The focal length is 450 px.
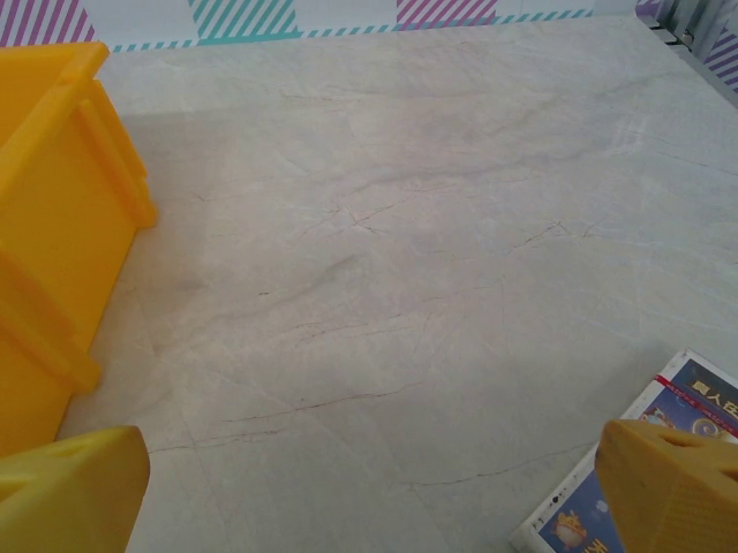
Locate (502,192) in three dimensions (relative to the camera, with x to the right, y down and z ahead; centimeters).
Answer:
(7.2, -4.4, 23.6)

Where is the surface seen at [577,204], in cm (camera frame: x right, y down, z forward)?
(10.8, -3.7, 22.8)

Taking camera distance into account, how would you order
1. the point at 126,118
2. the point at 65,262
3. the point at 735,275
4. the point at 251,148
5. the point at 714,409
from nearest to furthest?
the point at 714,409
the point at 65,262
the point at 735,275
the point at 251,148
the point at 126,118

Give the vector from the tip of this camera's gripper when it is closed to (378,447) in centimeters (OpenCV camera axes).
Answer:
(0.4, 2.3, 6.3)

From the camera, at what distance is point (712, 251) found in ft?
0.67

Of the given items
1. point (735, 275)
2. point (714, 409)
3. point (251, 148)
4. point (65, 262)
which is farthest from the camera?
point (251, 148)

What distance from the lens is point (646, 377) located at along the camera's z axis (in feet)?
0.55

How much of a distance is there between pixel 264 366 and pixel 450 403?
0.237ft

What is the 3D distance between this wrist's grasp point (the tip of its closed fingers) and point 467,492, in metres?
0.07

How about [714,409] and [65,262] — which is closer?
[714,409]

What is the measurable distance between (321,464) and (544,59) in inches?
12.49

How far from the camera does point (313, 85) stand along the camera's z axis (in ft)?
1.04

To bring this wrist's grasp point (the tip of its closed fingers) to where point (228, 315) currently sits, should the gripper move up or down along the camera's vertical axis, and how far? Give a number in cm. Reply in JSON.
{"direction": "up", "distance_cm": 1.9}

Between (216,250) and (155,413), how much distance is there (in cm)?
8.2

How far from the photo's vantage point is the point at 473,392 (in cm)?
16.7

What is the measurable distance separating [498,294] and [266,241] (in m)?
0.11

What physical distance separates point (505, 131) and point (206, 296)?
195 mm

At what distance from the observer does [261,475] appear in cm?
15.1

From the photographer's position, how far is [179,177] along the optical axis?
256 mm

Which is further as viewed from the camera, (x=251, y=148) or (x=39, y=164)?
(x=251, y=148)

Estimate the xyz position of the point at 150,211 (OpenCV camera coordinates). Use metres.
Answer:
(-0.107, -0.033, 0.226)

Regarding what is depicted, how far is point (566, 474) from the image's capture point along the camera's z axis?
5.79 inches

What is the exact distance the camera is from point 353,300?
0.20m

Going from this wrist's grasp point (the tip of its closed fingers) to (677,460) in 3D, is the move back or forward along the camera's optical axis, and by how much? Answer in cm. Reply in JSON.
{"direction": "back", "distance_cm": 2.1}

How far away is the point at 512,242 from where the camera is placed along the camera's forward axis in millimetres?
214

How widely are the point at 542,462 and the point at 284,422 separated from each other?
9.0cm
